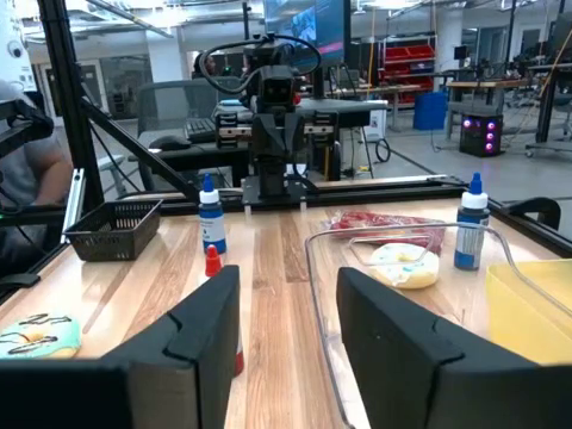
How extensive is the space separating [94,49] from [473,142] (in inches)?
170.86

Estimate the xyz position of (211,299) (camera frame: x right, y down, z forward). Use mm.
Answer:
(-16, 18, 80)

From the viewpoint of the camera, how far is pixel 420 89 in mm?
4982

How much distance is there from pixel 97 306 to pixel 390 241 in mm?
421

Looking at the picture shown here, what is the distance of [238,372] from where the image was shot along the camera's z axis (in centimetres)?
34.5

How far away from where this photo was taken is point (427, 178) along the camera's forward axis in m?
0.87

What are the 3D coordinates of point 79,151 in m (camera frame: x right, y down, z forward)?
(-0.394, -0.119, 0.704)

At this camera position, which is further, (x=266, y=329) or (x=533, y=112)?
(x=533, y=112)

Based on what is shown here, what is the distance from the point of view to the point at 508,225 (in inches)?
25.50

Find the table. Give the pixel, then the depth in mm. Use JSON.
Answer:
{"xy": [140, 288], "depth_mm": 491}

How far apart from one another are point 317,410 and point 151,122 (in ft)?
6.59

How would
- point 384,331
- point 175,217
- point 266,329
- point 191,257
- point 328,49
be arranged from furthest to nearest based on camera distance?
1. point 328,49
2. point 175,217
3. point 191,257
4. point 266,329
5. point 384,331

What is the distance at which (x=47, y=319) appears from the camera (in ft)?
1.23

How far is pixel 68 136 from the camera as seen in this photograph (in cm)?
69.4

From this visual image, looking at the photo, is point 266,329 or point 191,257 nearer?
point 266,329

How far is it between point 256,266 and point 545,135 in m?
5.26

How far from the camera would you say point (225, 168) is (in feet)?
3.79

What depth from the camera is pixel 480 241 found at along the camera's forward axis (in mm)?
504
